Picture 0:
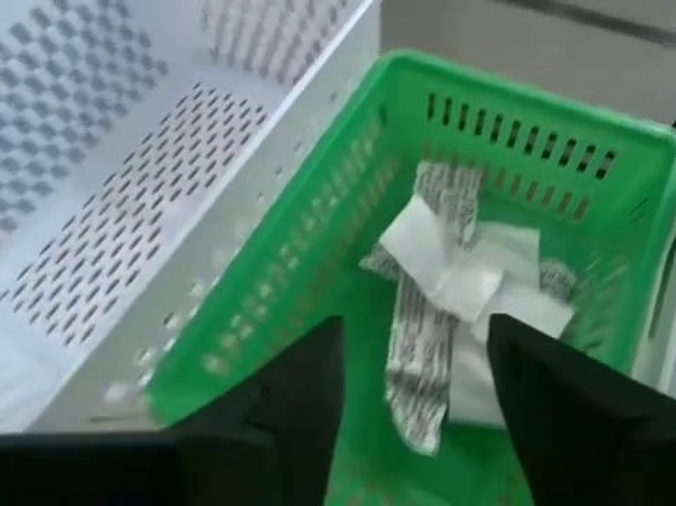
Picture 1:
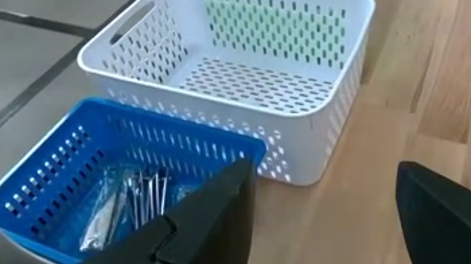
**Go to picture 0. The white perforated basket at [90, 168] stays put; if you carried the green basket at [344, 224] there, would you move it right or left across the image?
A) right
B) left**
B

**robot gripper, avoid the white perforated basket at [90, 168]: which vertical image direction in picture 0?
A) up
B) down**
B

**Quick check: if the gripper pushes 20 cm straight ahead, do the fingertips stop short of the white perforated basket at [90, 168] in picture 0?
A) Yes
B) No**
B

